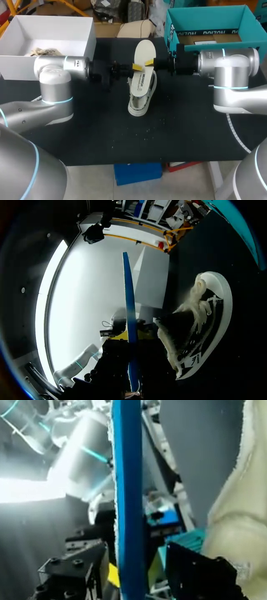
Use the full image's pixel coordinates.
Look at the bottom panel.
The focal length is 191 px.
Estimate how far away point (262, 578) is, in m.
0.12
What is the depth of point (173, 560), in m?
0.10
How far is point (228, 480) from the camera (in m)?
0.13
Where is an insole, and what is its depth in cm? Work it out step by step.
Position in the image: (127, 482)
Edges: (115, 523), (144, 522)
Apparent size = sqrt((144 - 115)**2 + (523 - 522)**2) = 29 px
Physical size ~ 1.2 cm
Depth = focal length * physical size / apparent size = 191 * 1.2 / 29 = 7.9 cm
